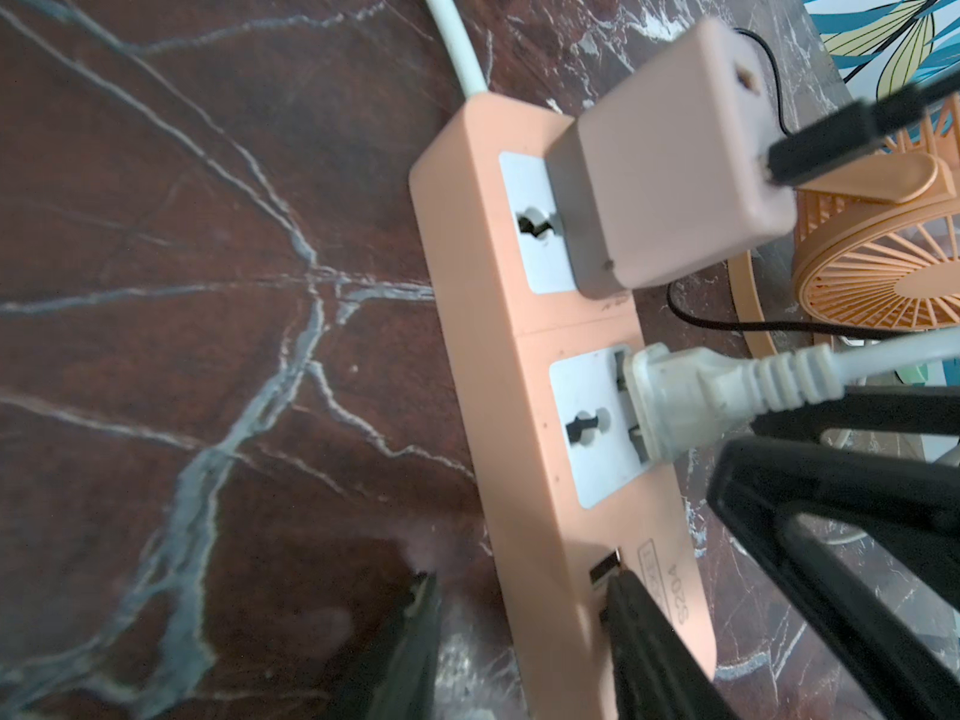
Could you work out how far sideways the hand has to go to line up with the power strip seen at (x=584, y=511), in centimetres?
right: 1.5 centimetres
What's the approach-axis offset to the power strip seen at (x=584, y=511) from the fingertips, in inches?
0.3 inches
